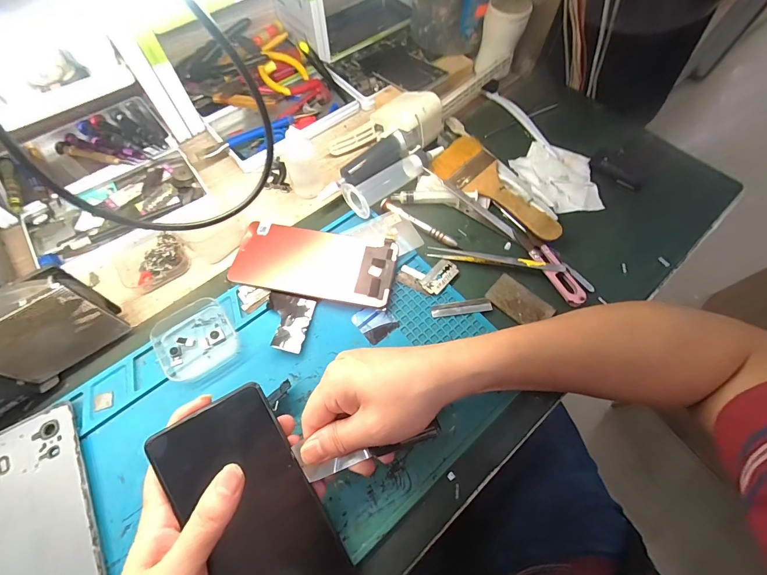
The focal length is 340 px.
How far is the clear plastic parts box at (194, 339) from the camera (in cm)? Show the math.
Opposite edges: (157, 360), (231, 322)
Physical span across the line of sight ~ 7.5 cm
Span in pixels = sqrt((231 - 157)**2 + (360 - 322)**2) = 83 px
Distance from the camera = focal length * physical span / span in pixels = 340 * 7.5 / 83 = 30.7 cm
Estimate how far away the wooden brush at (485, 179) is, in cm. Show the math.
Opposite edges: (451, 143), (553, 241)
Physical span across the line of sight ~ 16.0 cm
Span in pixels = sqrt((553 - 451)**2 + (241 - 143)**2) = 141 px
Distance from the camera = focal length * physical span / span in pixels = 340 * 16.0 / 141 = 38.6 cm
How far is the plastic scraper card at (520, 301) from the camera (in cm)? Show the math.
Opposite edges: (497, 279), (550, 317)
Physical span across the line of sight ~ 6.4 cm
Span in pixels = sqrt((550 - 497)**2 + (317 - 279)**2) = 65 px
Distance from the camera = focal length * physical span / span in pixels = 340 * 6.4 / 65 = 33.5 cm
